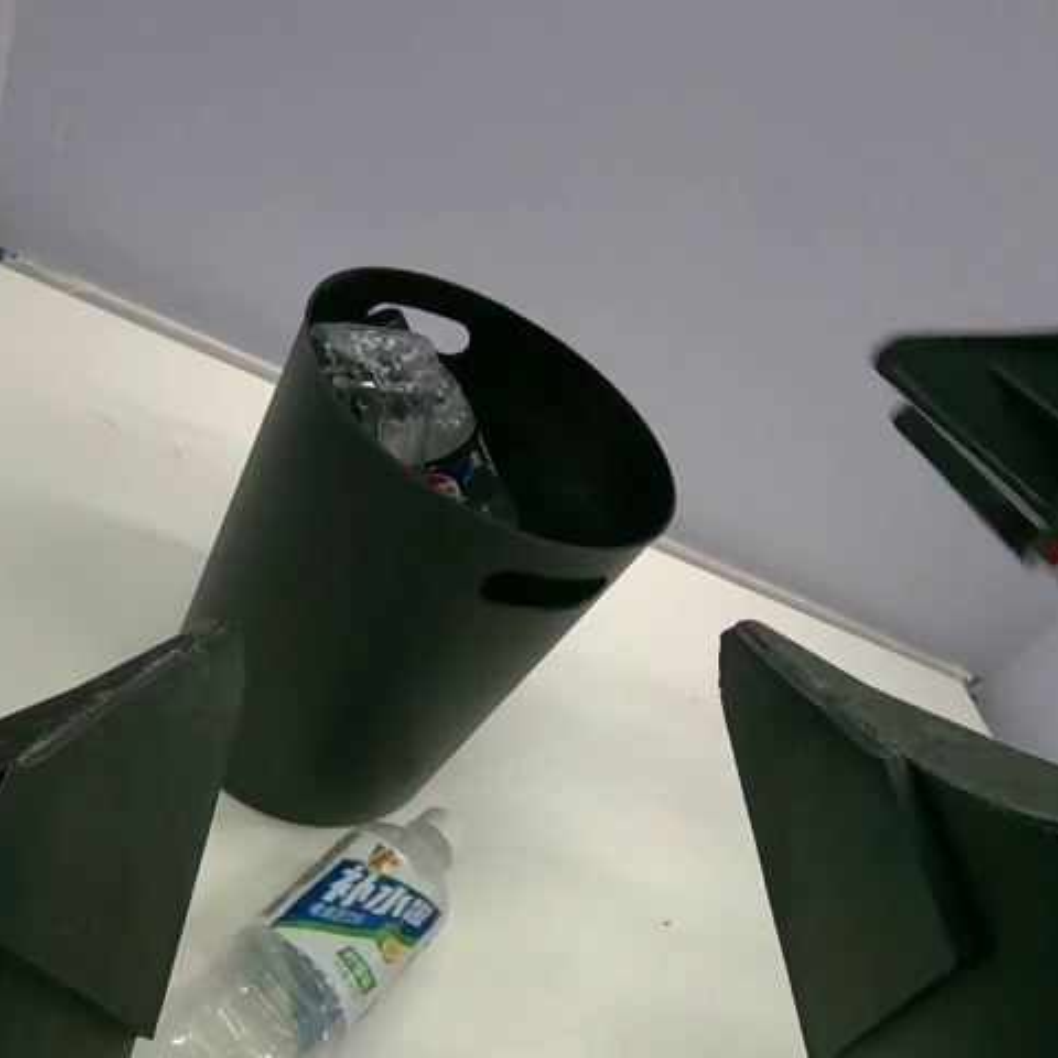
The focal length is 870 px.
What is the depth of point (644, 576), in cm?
84.2
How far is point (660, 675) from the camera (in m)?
0.74
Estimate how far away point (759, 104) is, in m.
0.65
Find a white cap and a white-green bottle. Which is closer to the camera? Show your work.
White cap: pixel (437, 827), depth ≈ 46.3 cm
White-green bottle: pixel (305, 970), depth ≈ 36.1 cm
Depths: 36.1 < 46.3
Answer: white-green bottle
